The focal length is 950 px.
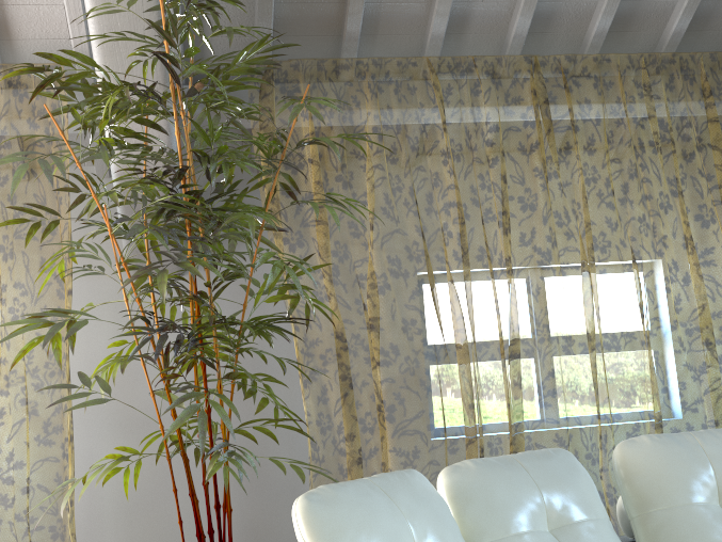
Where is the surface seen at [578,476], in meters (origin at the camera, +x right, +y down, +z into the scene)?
(0.58, 0.54, 2.56)

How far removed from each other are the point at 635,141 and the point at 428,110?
2.36m

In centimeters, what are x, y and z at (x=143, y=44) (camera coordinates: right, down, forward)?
(-87, -91, 375)

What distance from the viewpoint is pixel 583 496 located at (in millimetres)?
2511

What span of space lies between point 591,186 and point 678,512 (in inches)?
308

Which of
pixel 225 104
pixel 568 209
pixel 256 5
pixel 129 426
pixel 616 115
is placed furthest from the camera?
pixel 616 115

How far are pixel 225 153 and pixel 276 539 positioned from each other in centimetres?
274

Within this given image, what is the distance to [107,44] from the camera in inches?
147

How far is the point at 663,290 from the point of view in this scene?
9563 mm

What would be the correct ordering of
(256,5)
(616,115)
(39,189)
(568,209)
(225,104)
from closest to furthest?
(225,104) → (256,5) → (568,209) → (616,115) → (39,189)

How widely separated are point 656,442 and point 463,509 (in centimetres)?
63

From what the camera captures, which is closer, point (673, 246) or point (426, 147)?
point (673, 246)

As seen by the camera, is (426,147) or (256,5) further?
(426,147)

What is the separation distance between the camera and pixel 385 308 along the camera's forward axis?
1027 centimetres

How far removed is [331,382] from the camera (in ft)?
33.7

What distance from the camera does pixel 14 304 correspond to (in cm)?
1072

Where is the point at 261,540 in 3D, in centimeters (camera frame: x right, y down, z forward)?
(-52, 141, 505)

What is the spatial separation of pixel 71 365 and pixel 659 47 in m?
3.53

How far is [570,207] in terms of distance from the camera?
10.3m

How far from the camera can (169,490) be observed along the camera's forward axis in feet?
16.5

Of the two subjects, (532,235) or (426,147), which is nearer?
(532,235)

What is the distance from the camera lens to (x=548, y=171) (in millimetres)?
10349

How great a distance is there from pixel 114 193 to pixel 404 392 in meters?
7.15
